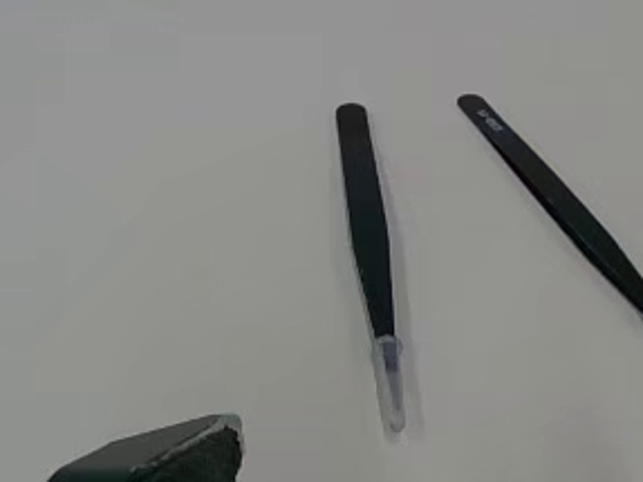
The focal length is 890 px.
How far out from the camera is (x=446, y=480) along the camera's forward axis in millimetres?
144

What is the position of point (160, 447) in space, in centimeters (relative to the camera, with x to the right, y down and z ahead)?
(-1.5, 2.0, 8.5)

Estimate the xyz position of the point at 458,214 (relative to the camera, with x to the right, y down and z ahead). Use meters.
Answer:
(0.031, -0.006, 0.200)

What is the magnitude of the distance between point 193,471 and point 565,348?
3.90 inches

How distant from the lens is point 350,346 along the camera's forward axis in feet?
0.56

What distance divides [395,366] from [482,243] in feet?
0.14

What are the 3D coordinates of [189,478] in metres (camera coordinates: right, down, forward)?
(-0.013, 0.023, 0.085)

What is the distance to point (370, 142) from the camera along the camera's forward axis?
8.62 inches

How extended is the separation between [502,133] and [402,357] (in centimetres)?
8.0

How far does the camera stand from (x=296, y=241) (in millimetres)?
196

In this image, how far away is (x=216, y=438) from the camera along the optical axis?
0.09 m

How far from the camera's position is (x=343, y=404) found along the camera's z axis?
0.522ft

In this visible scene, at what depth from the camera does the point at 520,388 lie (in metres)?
0.16

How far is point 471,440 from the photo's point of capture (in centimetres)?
15.1

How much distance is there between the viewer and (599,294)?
17.7 cm
